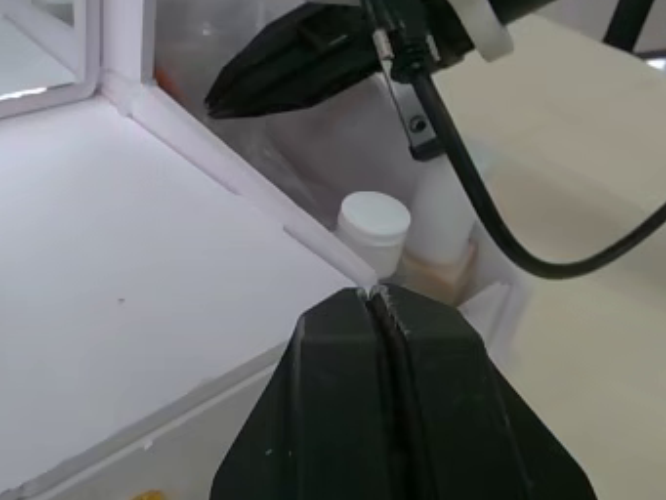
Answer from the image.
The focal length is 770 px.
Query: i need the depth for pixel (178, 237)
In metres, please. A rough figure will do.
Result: The depth is 0.22 metres.
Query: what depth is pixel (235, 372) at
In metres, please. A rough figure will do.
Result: I'd say 0.18 metres.
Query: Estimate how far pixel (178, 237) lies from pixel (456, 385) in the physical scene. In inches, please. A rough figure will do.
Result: Approximately 6 inches.
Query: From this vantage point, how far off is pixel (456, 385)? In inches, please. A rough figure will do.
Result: The camera is 3 inches from pixel (456, 385).
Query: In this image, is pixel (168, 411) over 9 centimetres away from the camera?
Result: yes
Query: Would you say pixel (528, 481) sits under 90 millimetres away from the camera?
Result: yes
